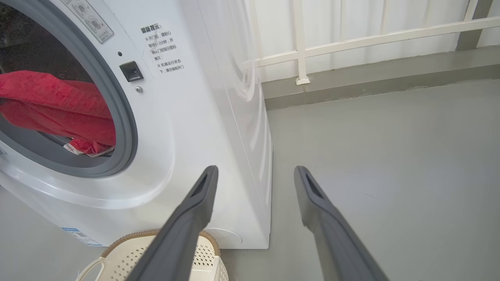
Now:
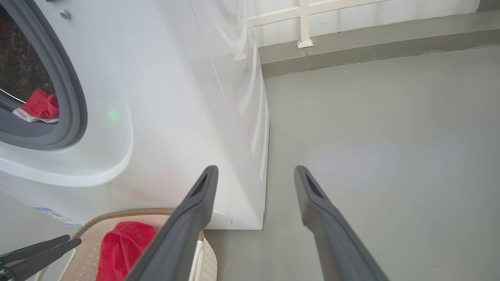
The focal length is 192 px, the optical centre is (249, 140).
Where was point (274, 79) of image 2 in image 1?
[276, 111]
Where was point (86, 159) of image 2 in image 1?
[126, 185]
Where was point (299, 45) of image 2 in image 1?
[297, 82]
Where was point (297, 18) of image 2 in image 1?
[295, 60]
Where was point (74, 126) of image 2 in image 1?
[124, 158]
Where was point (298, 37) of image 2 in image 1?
[296, 74]
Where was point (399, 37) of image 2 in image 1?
[386, 75]
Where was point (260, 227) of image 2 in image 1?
[266, 246]
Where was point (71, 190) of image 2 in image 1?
[106, 212]
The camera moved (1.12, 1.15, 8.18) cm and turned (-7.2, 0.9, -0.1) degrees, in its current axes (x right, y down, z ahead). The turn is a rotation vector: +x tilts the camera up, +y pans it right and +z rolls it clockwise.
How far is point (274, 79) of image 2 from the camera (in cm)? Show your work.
Match in image 1: (276, 111)
Lens distortion: small
Corrected for the turn = (276, 111) rotated by (7.2, -0.9, 0.1) degrees = (274, 86)
Disparity in y = 86 - 79 = 7 px, too small to triangulate
Depth by eye: about 88.4 cm
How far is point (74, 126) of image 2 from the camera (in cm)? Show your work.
Match in image 1: (124, 158)
Lens distortion: too large to triangulate
Depth by eye: about 25.1 cm
